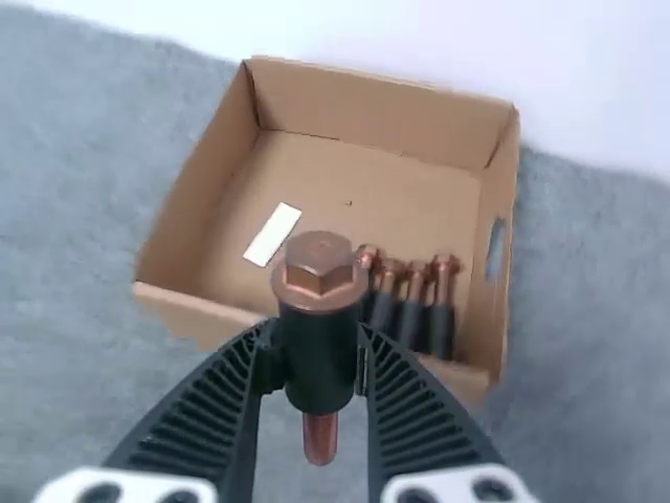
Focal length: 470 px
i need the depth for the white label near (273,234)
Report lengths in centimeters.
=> 33.2
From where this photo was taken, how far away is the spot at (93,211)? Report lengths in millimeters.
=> 337
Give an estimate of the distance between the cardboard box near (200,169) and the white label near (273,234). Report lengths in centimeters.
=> 6.6
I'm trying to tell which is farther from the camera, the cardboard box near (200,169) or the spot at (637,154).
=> spot at (637,154)
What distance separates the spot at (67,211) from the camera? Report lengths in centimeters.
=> 33.6
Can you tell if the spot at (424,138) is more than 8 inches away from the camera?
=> Yes
